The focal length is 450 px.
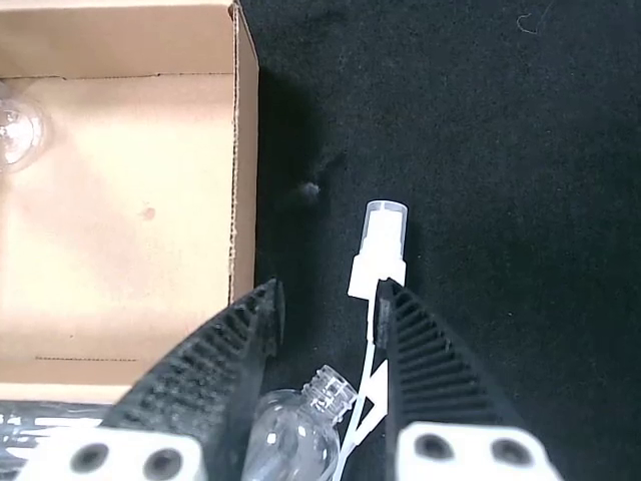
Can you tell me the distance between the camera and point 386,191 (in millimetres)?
205

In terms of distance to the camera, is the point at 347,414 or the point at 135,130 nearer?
the point at 347,414

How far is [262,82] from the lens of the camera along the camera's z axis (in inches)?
8.54

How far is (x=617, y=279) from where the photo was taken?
19.3 cm

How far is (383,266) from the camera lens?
18.6 centimetres

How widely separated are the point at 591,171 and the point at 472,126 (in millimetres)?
55

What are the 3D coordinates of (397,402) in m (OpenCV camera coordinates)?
(0.016, 0.033, 0.090)

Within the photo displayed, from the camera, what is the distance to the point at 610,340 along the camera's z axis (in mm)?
189

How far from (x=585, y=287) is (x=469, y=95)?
9.8cm

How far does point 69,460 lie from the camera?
73 mm

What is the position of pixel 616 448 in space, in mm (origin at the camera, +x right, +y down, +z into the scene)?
(123, 87, 184)

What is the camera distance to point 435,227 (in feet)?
0.659

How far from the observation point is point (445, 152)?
20.6 cm

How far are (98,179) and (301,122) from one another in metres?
0.099

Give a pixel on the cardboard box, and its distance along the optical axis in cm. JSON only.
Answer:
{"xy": [240, 151], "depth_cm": 17.1}

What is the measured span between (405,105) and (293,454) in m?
0.157
